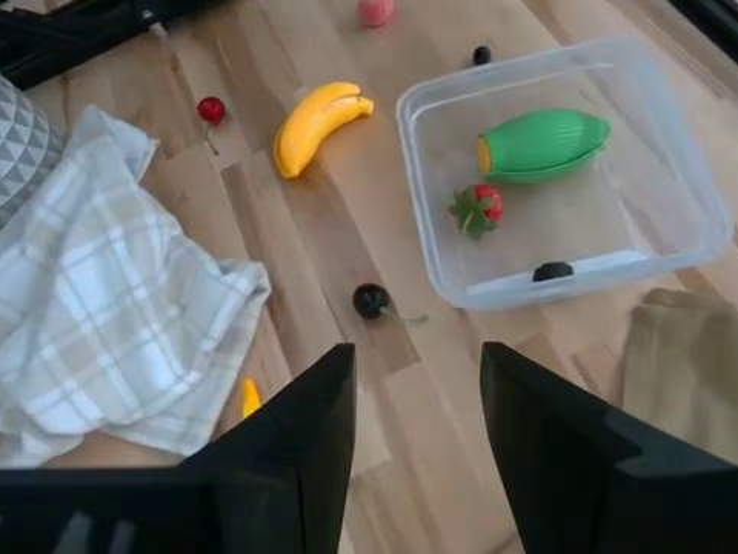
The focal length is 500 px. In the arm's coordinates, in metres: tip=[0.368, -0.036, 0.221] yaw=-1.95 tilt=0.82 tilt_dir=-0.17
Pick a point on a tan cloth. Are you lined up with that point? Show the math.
Tan cloth: pixel (717, 390)
Where the gripper would land if it went straight down: (470, 459)
Offset right in the picture ≈ 0.148 m
Offset up in the picture ≈ 0.035 m
Picture right, in the arm's axes = (cos(yaw), sin(yaw)) = (cos(-1.95), sin(-1.95)) = (-0.370, -0.929)
Picture up, in the arm's axes = (-sin(yaw), cos(yaw)) = (0.929, -0.370)
Move = offset right * picture right + offset up * picture up = 0.148 * (-0.370, -0.929) + 0.035 * (0.929, -0.370) = (-0.022, -0.150) m
Target = tip + move = (0.368, -0.036) + (-0.022, -0.150) = (0.346, -0.186) m
Distance to move = sqrt((-0.022)^2 + (-0.150)^2) = 0.152 m
Lined up (within 0.02 m)? 0.152 >= 0.02, so no
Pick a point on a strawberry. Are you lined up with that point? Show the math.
Strawberry: pixel (478, 206)
Where the gripper would land if it went straight down: (470, 459)
Offset right in the picture ≈ 0.019 m
Offset up in the picture ≈ 0.158 m
Picture right, in the arm's axes = (cos(yaw), sin(yaw)) = (cos(-1.95), sin(-1.95)) = (-0.370, -0.929)
Picture up, in the arm's axes = (-sin(yaw), cos(yaw)) = (0.929, -0.370)
Move = offset right * picture right + offset up * picture up = 0.019 * (-0.370, -0.929) + 0.158 * (0.929, -0.370) = (0.140, -0.076) m
Target = tip + move = (0.368, -0.036) + (0.140, -0.076) = (0.508, -0.112) m
Distance to move = sqrt(0.140^2 + (-0.076)^2) = 0.159 m
Lined up (within 0.02 m)? 0.159 >= 0.02, so no
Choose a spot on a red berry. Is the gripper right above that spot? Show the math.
Red berry: pixel (211, 110)
Where the gripper would land if it went straight down: (470, 459)
Offset right in the picture ≈ -0.206 m
Offset up in the picture ≈ 0.292 m
Picture right, in the arm's axes = (cos(yaw), sin(yaw)) = (cos(-1.95), sin(-1.95)) = (-0.370, -0.929)
Picture up, in the arm's axes = (-sin(yaw), cos(yaw)) = (0.929, -0.370)
Move = offset right * picture right + offset up * picture up = -0.206 * (-0.370, -0.929) + 0.292 * (0.929, -0.370) = (0.347, 0.083) m
Target = tip + move = (0.368, -0.036) + (0.347, 0.083) = (0.715, 0.047) m
Distance to move = sqrt(0.347^2 + 0.083^2) = 0.357 m
Lined up (within 0.02 m)? 0.357 >= 0.02, so no
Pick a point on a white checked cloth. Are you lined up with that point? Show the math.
White checked cloth: pixel (82, 333)
Where the gripper would land if it went straight down: (470, 459)
Offset right in the picture ≈ -0.250 m
Offset up in the picture ≈ 0.077 m
Picture right, in the arm's axes = (cos(yaw), sin(yaw)) = (cos(-1.95), sin(-1.95)) = (-0.370, -0.929)
Picture up, in the arm's axes = (-sin(yaw), cos(yaw)) = (0.929, -0.370)
Move = offset right * picture right + offset up * picture up = -0.250 * (-0.370, -0.929) + 0.077 * (0.929, -0.370) = (0.164, 0.204) m
Target = tip + move = (0.368, -0.036) + (0.164, 0.204) = (0.532, 0.168) m
Distance to move = sqrt(0.164^2 + 0.204^2) = 0.262 m
Lined up (within 0.02 m)? 0.262 >= 0.02, so no
